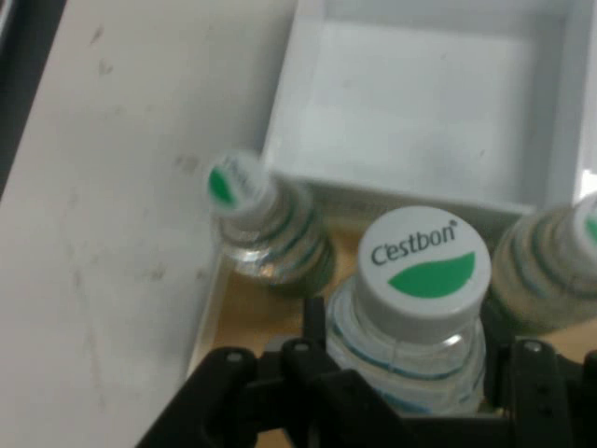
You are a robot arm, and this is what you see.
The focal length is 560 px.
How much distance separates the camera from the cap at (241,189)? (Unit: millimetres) ~242 millimetres
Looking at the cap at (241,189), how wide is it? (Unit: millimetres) ~32 millimetres
